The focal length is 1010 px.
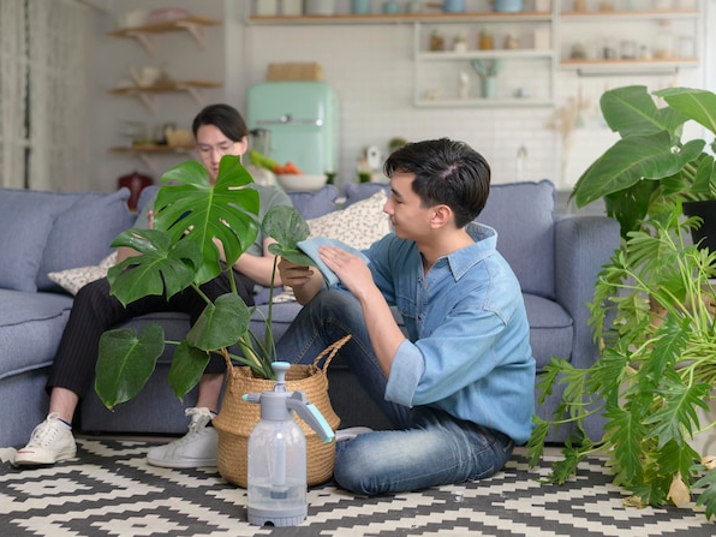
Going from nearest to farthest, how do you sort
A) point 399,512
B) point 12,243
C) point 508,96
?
1. point 399,512
2. point 12,243
3. point 508,96

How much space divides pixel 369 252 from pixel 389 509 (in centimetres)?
85

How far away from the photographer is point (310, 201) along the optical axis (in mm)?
3911

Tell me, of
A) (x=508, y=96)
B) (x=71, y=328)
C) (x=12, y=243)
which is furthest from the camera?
(x=508, y=96)

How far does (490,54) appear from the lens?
303 inches

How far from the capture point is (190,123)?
26.2ft

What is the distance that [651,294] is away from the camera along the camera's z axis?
9.03 ft

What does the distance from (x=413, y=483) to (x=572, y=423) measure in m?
0.82

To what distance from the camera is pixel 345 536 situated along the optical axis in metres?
2.22

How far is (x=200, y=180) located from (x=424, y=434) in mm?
879

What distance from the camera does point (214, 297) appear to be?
313 cm

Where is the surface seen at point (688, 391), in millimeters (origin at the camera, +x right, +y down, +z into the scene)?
(776, 287, 2362)

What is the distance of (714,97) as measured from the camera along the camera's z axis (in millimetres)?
2830

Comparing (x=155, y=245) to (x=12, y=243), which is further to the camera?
(x=12, y=243)

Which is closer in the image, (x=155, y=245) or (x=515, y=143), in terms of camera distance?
(x=155, y=245)

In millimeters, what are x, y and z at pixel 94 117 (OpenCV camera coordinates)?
(-2191, -1258, 8391)

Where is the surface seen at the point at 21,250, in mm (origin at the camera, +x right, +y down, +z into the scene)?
(-1251, -67, 3751)

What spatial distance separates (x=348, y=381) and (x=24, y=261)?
137cm

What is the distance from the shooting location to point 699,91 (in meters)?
2.85

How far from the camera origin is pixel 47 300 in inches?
135

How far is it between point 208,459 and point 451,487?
695 mm

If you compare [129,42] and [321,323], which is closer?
[321,323]

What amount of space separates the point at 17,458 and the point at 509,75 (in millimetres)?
5836
